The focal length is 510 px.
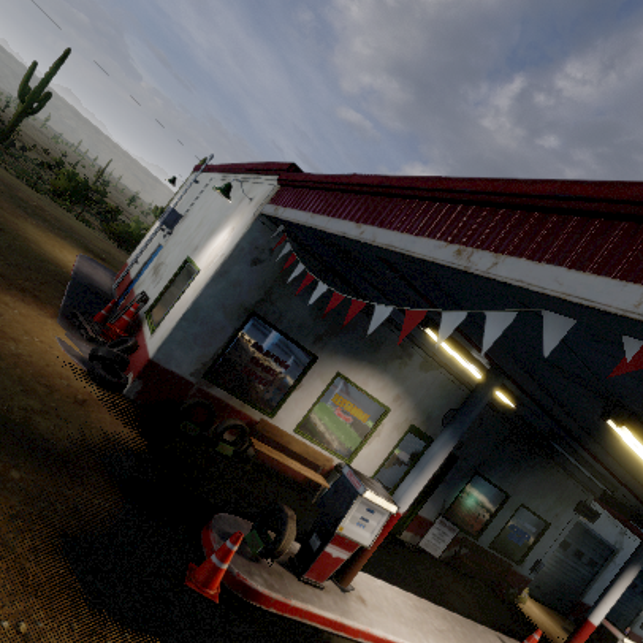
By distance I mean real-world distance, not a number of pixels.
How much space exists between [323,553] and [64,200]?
31404mm

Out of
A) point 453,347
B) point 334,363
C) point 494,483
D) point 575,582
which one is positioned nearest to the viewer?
point 453,347

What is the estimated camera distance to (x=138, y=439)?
25.4 ft

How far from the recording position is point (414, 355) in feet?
36.6

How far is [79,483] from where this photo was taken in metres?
5.72

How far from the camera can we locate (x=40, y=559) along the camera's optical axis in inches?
169

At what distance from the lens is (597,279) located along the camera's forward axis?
2857mm

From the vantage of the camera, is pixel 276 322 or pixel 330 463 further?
pixel 330 463

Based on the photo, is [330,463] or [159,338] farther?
[330,463]

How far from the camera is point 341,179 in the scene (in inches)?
263

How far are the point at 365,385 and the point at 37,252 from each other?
1014 cm

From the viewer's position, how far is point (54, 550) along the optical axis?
4543mm

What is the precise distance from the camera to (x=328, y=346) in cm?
1032

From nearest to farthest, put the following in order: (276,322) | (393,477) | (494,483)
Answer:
(276,322), (393,477), (494,483)

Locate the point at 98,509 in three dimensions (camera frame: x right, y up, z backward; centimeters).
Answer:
(-243, -208, -555)

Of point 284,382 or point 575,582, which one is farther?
point 575,582

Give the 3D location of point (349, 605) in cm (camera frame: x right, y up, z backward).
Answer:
(39, -394, -677)

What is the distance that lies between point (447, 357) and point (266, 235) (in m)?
4.91

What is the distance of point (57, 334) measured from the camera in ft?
31.3

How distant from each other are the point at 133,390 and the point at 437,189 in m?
6.71

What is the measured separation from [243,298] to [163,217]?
6550 millimetres

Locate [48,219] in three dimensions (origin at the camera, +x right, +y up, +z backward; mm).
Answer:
(-10734, 3968, -20689)

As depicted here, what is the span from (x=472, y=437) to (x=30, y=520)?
10236 mm
